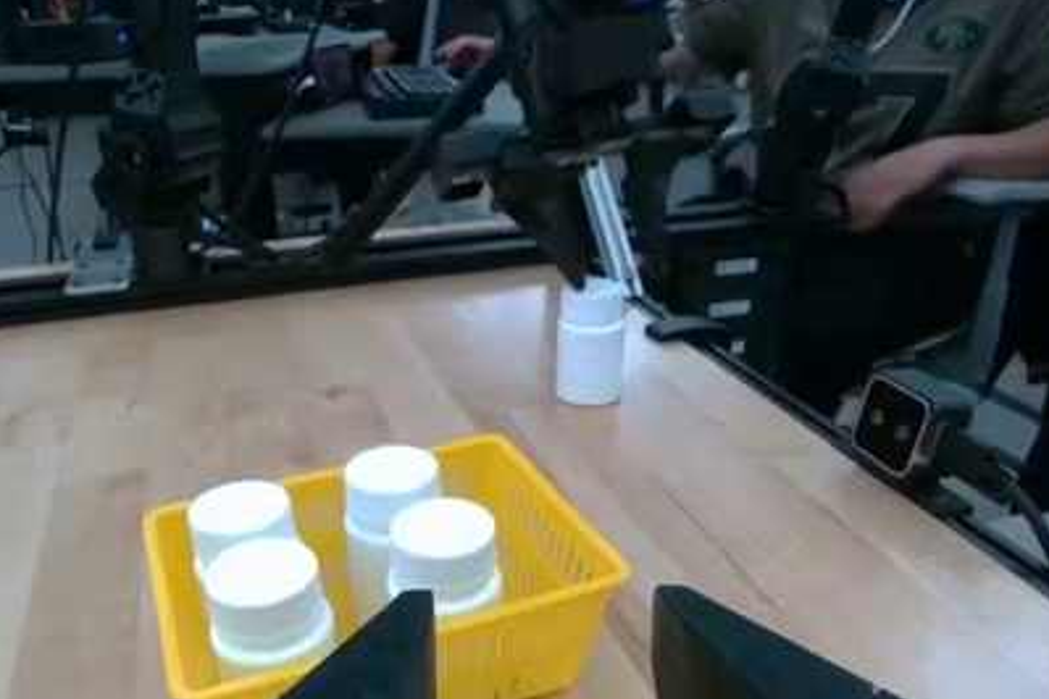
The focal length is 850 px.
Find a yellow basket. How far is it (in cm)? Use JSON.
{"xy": [513, 653], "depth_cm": 28.1}
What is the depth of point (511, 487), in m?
0.34
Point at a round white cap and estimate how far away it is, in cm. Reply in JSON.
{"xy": [442, 553], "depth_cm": 27.0}
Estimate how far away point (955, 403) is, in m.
0.41
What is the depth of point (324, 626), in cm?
26.7
